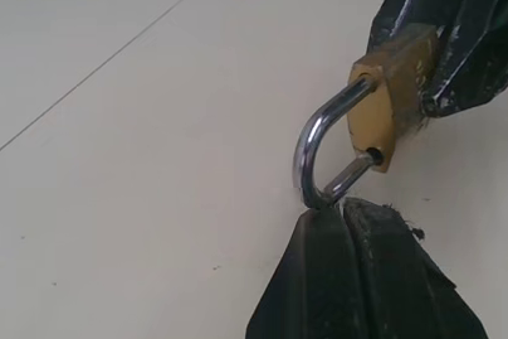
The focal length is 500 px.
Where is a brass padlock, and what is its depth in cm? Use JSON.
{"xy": [380, 98], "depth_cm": 9.1}
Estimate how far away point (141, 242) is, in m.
0.224
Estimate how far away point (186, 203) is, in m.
0.243
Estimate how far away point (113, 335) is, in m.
0.187
